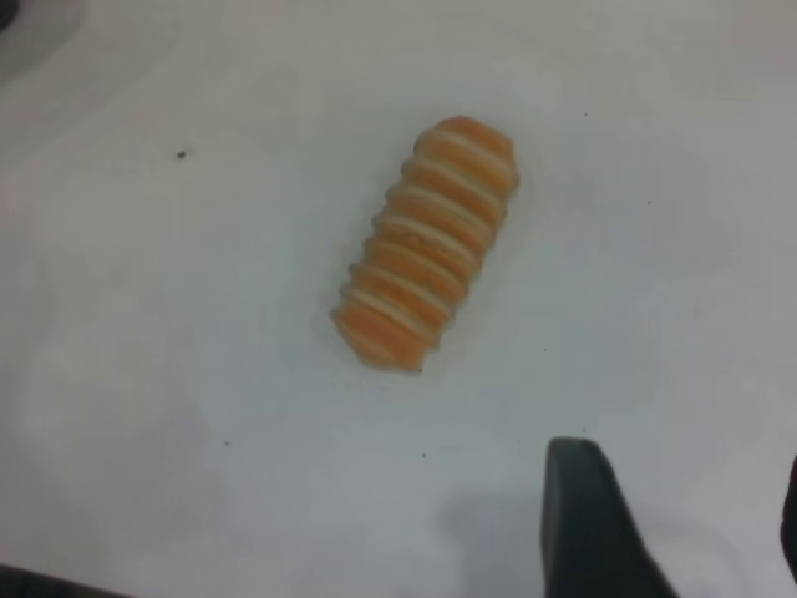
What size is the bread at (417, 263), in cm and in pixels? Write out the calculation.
Real span: about 14.6 cm
Edges: (369, 364), (485, 125)
Span in pixels = sqrt((485 - 369)^2 + (364 - 125)^2) = 266 px
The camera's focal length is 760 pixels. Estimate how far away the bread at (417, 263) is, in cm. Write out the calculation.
Depth = focal length * real span / span in pixels = 760 * 14.6 / 266 = 41.7 cm
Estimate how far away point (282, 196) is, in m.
0.445
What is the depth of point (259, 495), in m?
0.403
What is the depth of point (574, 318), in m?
0.422
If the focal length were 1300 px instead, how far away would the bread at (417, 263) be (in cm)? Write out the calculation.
Depth = focal length * real span / span in pixels = 1300 * 14.6 / 266 = 71.4 cm
